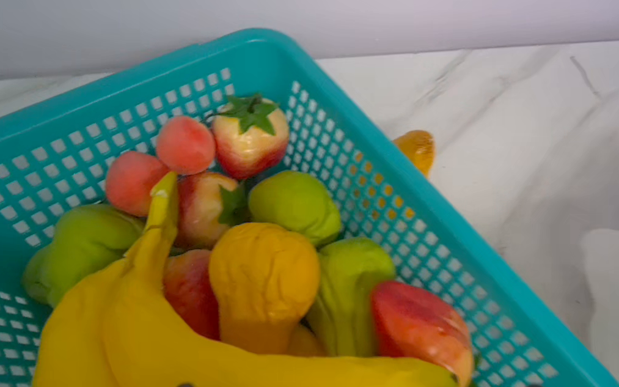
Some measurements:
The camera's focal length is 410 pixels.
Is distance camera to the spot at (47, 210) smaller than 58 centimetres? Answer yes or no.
yes
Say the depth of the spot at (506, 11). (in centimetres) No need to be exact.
~48 centimetres
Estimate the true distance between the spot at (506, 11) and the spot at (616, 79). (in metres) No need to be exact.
~0.17 metres
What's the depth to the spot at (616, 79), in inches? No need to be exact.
~19 inches
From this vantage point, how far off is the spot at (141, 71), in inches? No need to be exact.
~12 inches
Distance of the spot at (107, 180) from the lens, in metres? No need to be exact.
~0.29 metres
